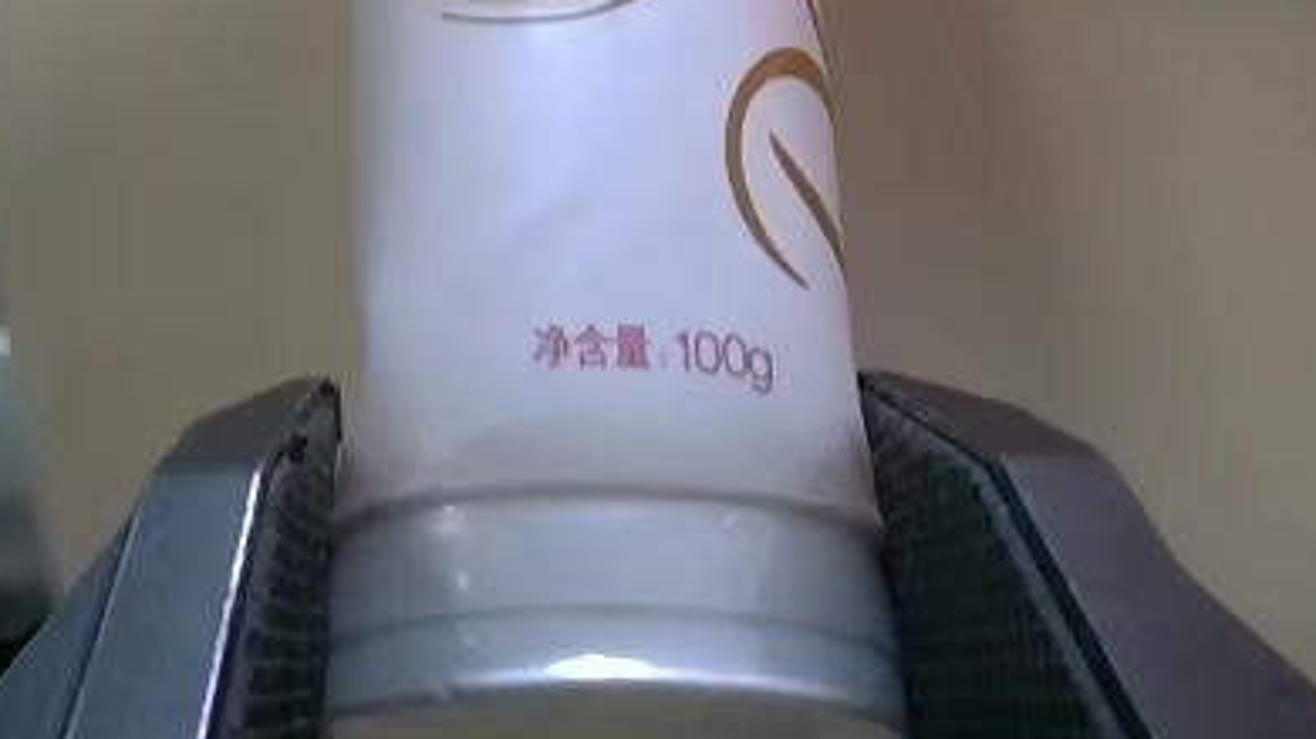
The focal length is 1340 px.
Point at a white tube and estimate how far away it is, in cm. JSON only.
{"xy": [612, 521], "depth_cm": 8.0}
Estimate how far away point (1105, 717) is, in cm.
6.1
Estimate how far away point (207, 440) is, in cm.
8.4
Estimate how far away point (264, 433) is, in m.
0.085
